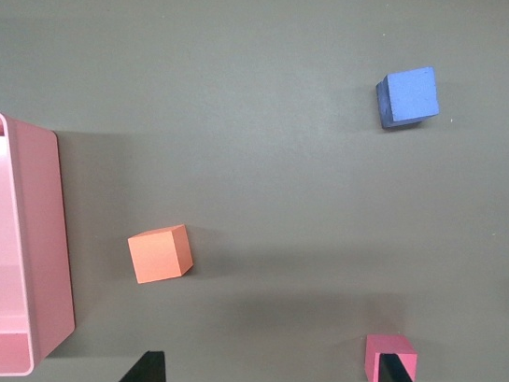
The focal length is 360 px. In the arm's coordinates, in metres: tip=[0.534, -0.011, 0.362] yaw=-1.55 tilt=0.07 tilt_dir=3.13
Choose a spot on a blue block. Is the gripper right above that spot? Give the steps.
Blue block: at (406, 93)
Where the gripper would land: (289, 226)
Error right in the image: about 0.151 m
Error up in the image: about 0.173 m
Image right, in the arm's axes = (cos(yaw), sin(yaw)) = (cos(-1.55), sin(-1.55)) = (0.021, -1.000)
Image up, in the arm's axes = (-sin(yaw), cos(yaw)) = (1.000, 0.021)
Move = error right * image right + error up * image up = 0.151 * (0.021, -1.000) + 0.173 * (1.000, 0.021) = (0.176, -0.147) m
Target = tip + move = (0.534, -0.011) + (0.176, -0.147) = (0.710, -0.158) m
Distance to move = sqrt(0.176^2 + (-0.147)^2) = 0.229 m
Lined up (within 0.02 m)? 0.229 >= 0.02, so no
